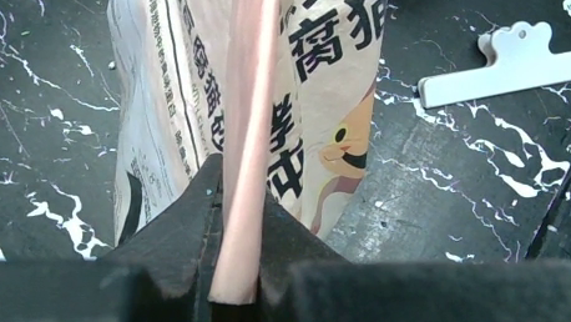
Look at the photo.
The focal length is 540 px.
> Keeping the gripper still, would the white clip need to go left to be in line with it? Reply YES or NO.
YES.
> Which way must the litter bag at [173, 30] move to reach the white clip, left or right?
Right.
> camera-relative depth of the white clip versus the litter bag at [173, 30]: farther or closer?
Farther.
